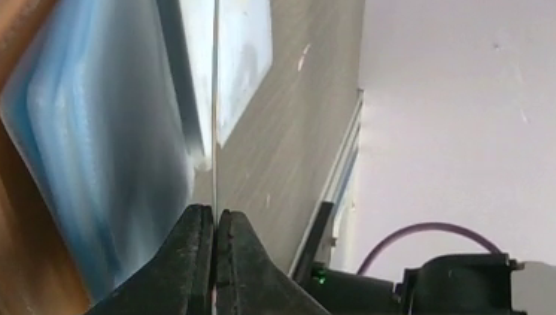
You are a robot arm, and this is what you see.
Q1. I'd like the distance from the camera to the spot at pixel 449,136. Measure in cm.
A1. approx. 72.1 centimeters

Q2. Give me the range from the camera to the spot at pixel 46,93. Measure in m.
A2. approx. 0.091 meters

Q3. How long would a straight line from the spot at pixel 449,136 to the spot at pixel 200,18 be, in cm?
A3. approx. 59.1 centimeters

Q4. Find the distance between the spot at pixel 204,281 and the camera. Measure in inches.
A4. approx. 3.9 inches

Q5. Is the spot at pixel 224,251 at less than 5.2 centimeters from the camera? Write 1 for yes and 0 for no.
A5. 0

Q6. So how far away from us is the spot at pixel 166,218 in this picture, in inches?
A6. approx. 6.2 inches

